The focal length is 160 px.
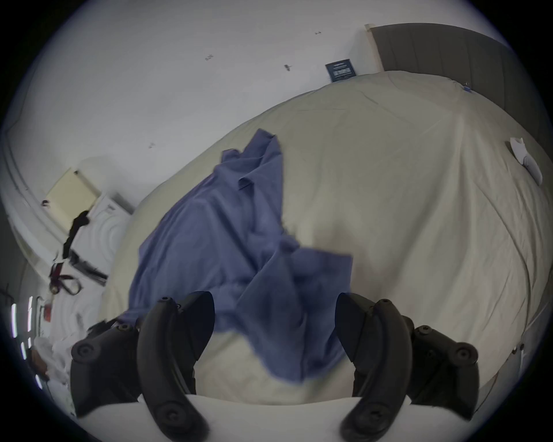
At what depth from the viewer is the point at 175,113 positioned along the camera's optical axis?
2.366 feet

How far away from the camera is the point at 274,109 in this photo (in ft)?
2.303

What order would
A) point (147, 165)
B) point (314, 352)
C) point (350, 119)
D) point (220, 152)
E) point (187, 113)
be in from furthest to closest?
point (147, 165)
point (187, 113)
point (220, 152)
point (350, 119)
point (314, 352)

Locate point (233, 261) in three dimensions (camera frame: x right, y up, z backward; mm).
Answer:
(-63, -58, -229)

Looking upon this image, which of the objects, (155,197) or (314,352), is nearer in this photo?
(314,352)

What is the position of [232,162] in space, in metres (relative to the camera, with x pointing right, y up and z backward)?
(-0.101, 0.136, -0.354)

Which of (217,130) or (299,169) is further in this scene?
(217,130)

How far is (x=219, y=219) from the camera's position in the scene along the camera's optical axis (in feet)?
0.938

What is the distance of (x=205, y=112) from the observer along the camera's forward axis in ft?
2.503

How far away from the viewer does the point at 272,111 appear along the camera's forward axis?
2.223 feet

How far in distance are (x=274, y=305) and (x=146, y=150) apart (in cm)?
126.0

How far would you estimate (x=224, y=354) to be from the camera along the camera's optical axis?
6.19 inches

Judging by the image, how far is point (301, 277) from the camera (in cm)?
18.5

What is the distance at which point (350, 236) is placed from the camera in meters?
0.182

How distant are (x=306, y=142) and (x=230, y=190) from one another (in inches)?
8.00

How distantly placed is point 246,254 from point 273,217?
0.223 feet

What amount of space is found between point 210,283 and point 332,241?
190 mm

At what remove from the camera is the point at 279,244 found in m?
0.210

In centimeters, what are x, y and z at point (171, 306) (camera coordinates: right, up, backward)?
(-5.3, -4.3, -6.3)

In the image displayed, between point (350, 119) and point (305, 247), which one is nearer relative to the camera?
point (305, 247)

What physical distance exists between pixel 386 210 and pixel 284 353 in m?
0.200

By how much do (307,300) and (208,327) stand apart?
0.380 feet

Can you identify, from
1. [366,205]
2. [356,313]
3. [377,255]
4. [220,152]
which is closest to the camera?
[356,313]
